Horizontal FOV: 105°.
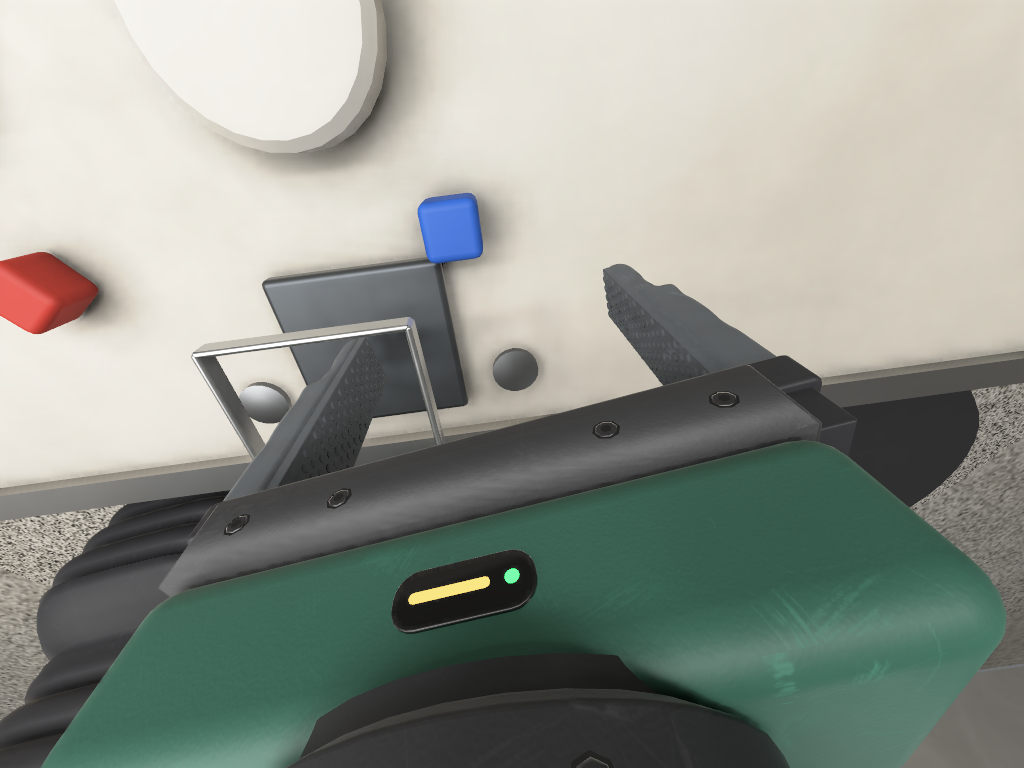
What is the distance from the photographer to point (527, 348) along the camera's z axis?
1.113ft

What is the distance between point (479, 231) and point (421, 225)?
37 millimetres

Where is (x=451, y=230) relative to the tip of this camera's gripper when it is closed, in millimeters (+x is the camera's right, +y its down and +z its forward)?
(-28, -71, 66)

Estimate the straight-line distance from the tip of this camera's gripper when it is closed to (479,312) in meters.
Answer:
0.140

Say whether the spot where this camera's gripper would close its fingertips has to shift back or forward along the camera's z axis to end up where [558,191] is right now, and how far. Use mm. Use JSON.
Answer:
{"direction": "forward", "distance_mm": 94}

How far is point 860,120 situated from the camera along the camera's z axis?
0.883 feet

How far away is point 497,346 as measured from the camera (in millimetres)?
336

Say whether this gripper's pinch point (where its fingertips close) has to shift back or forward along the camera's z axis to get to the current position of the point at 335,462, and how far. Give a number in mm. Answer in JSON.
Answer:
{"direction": "back", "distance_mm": 55}

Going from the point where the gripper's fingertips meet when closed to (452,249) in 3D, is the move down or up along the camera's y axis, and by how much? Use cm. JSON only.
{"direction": "up", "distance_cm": 6.1}

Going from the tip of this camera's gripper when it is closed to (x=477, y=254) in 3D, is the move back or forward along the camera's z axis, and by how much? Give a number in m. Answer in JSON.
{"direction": "forward", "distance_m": 0.076}

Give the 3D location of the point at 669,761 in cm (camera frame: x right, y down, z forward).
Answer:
(1.2, 3.0, 3.1)

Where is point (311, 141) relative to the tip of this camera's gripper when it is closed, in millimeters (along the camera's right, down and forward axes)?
(-101, -109, 36)

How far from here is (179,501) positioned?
0.510 metres

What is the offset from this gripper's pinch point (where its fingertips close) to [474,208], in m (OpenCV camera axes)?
(-0.013, -0.083, 0.063)

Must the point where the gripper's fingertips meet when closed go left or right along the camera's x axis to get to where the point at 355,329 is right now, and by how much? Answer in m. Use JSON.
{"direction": "left", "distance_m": 0.070}

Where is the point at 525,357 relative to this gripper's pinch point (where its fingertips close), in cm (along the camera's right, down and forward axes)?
(2.2, 0.4, 15.3)

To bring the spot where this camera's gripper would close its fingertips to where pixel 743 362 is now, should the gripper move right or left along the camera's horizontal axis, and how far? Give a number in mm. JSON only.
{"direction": "right", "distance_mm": 64}

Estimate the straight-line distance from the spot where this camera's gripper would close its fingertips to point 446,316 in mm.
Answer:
129

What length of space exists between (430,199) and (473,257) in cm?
4.5

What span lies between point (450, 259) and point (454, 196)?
0.131ft
